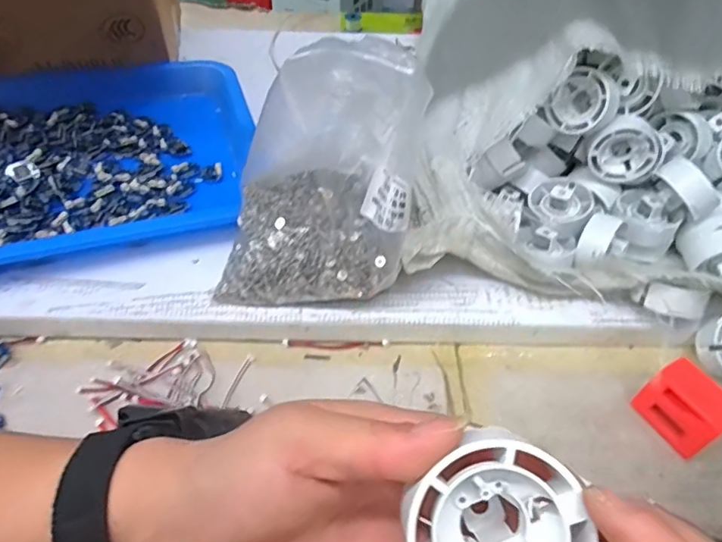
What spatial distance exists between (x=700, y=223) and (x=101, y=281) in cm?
52.7

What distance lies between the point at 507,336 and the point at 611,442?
0.107 m

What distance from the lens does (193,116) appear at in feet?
2.217

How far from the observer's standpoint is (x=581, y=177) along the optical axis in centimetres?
49.8

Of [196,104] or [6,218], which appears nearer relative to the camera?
[6,218]

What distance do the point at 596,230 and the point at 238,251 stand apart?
301 millimetres

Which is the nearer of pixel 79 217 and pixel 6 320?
pixel 6 320

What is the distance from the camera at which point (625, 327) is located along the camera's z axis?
44.3 cm

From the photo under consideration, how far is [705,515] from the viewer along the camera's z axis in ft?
1.177

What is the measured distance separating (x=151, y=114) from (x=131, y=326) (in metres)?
0.347

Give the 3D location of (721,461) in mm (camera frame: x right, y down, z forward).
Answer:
(261, 138, 388)

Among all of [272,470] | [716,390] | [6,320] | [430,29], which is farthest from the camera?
[430,29]

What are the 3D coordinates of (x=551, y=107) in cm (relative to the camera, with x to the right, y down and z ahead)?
(16.8, -14.5, 46.4)

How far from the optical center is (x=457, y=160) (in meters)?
0.455

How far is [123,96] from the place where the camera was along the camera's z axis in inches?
25.92

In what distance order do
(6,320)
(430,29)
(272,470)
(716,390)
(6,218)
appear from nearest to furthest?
(272,470) < (716,390) < (6,320) < (6,218) < (430,29)

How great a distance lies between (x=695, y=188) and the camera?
0.448 m

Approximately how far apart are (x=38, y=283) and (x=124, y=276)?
0.075 meters

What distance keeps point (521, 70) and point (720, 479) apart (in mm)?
345

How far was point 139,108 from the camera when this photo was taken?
0.666 metres

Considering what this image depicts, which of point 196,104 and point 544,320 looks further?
point 196,104

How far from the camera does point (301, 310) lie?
0.438 metres

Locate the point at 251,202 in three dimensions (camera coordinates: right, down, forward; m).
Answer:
(-0.093, -0.058, 0.438)
